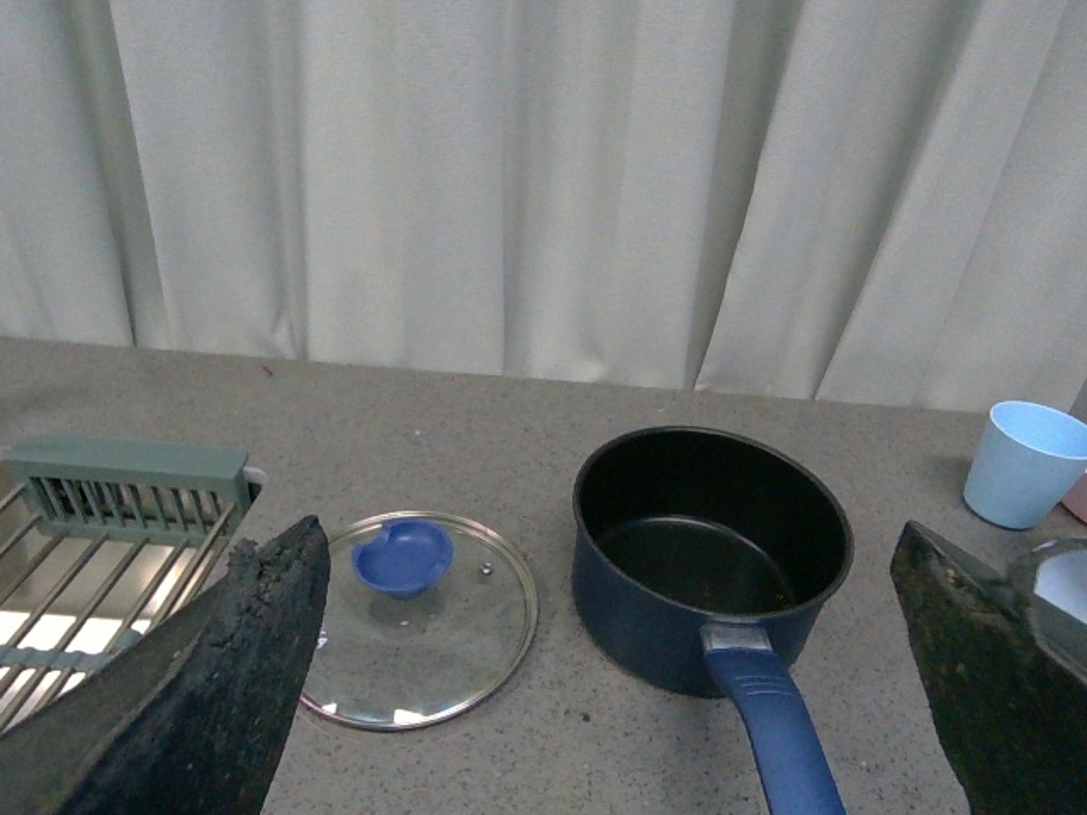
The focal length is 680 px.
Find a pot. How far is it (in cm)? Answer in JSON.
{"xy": [715, 550], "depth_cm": 49.8}
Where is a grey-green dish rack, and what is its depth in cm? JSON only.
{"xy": [119, 527], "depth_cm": 58.4}
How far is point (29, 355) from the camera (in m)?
0.688
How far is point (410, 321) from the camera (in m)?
0.673
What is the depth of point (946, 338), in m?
0.665
